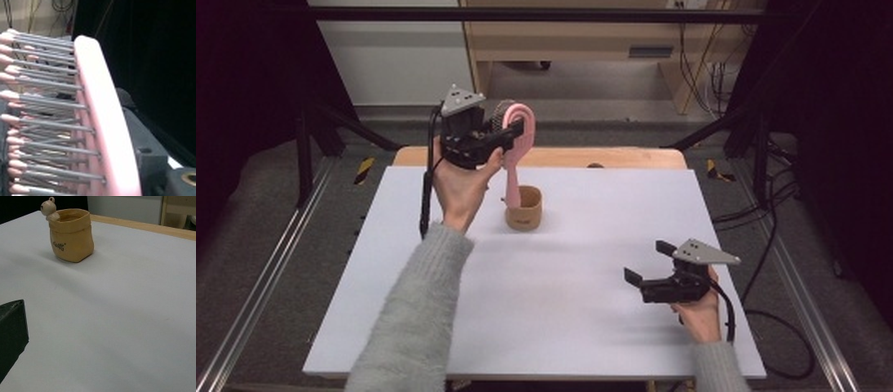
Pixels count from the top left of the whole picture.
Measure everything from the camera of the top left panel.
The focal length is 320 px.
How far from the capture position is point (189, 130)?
1.523 metres

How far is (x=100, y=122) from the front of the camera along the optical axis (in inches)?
3.31

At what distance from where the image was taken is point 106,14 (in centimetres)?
142.8

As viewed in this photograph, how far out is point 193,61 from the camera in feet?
4.686

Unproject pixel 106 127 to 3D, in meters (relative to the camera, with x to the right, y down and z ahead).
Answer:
(0.002, 0.007, 0.083)

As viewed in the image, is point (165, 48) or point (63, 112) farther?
point (165, 48)

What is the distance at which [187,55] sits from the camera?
57.02 inches

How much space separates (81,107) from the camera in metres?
0.090

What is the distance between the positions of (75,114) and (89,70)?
0.53 inches

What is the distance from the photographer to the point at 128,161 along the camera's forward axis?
79 millimetres

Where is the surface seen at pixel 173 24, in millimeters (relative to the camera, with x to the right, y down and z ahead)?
(300, -307, 1471)

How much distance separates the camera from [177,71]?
150.7 cm

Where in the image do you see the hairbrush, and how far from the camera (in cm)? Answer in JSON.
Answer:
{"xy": [100, 155], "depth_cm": 8.3}

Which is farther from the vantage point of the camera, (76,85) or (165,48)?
(165,48)

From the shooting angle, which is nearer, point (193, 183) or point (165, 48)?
point (193, 183)

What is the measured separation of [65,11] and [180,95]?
2.391ft

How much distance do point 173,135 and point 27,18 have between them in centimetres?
89.9
